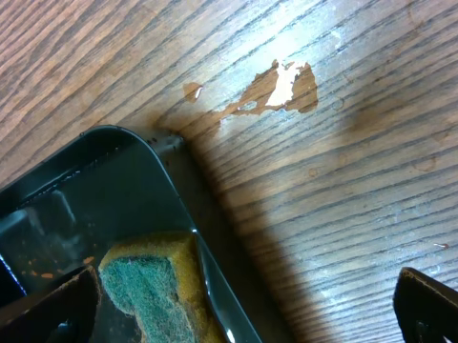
Is the sponge at (149, 268) over to the left of my hand?
Yes.
Is the black tray at (117, 189) positioned left of the gripper?
Yes.
Tell me whether the black tray at (117, 189) needs to go down or up in the image to reach the sponge at (149, 268).
Down.
